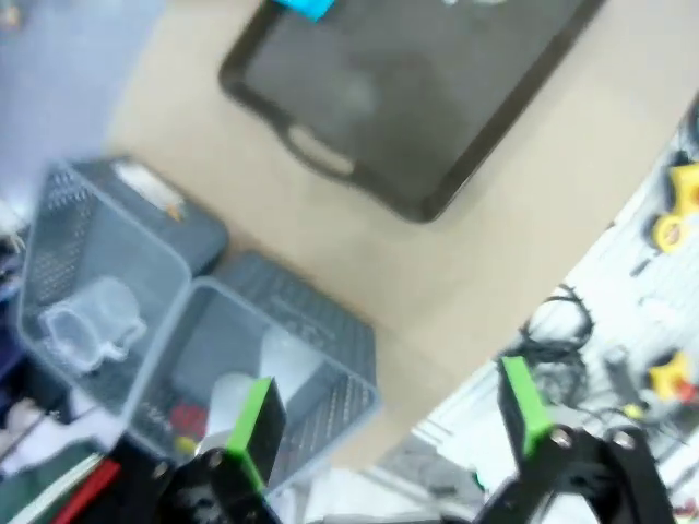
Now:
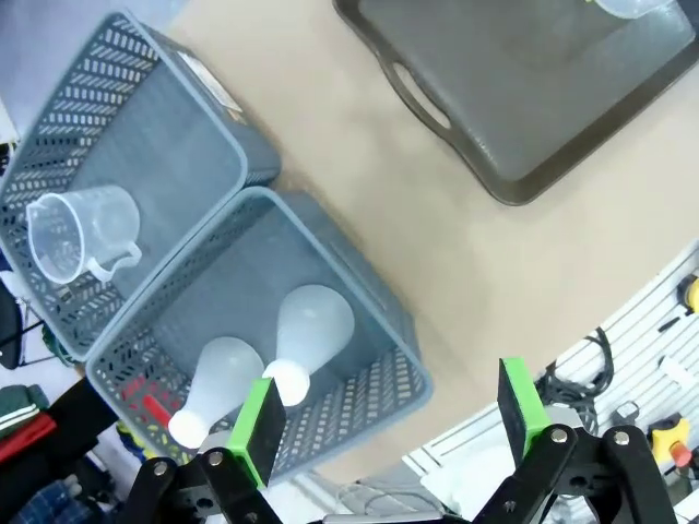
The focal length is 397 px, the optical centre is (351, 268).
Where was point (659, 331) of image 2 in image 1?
[631, 276]
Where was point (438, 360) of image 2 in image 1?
[404, 357]
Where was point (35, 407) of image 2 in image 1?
[97, 455]
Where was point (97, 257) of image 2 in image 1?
[110, 338]
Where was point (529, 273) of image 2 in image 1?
[462, 270]
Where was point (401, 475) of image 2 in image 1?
hidden
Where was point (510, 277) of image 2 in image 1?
[446, 278]
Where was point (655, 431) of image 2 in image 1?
[653, 369]
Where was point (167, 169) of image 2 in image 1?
[143, 255]
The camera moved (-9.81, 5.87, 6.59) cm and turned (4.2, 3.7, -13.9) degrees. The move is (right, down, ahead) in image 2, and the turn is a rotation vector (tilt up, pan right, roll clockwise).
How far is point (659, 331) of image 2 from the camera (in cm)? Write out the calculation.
In image 1: (631, 276)
Lens distortion: too large to triangulate
Depth ≈ 52.4 cm
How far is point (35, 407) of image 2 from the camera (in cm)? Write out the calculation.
In image 1: (97, 455)
Lens distortion: too large to triangulate
Depth ≈ 86.7 cm
